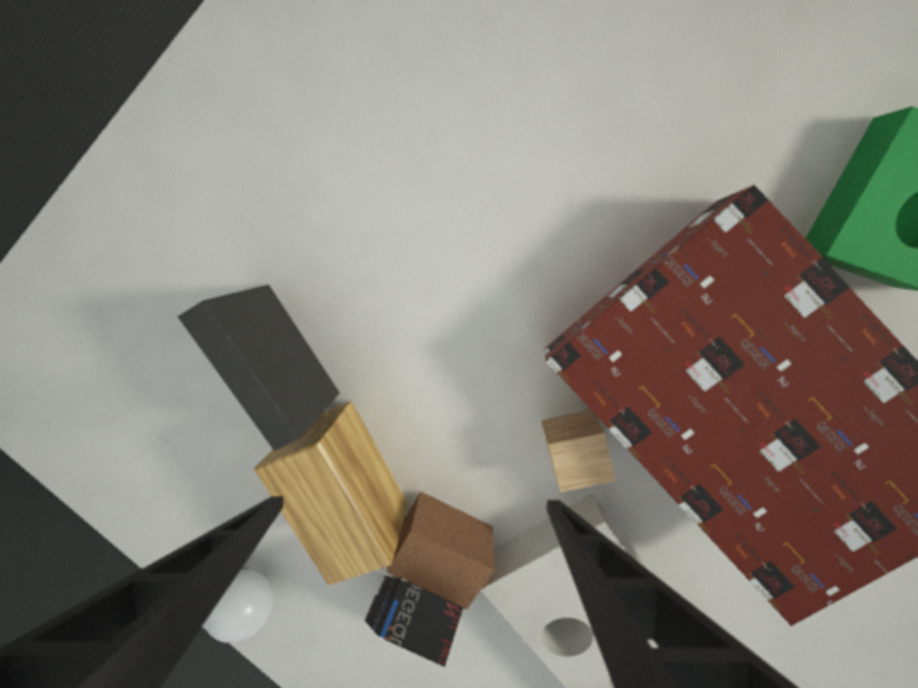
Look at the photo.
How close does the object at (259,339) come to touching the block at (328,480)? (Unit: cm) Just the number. 0.7
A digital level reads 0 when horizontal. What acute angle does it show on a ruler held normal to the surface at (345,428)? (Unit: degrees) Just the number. 0
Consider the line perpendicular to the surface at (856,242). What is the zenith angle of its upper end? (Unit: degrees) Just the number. 0
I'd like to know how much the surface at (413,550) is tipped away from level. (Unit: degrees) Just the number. 0
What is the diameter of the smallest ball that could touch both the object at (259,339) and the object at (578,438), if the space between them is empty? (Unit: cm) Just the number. 14.3
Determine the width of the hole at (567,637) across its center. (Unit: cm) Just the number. 3.7
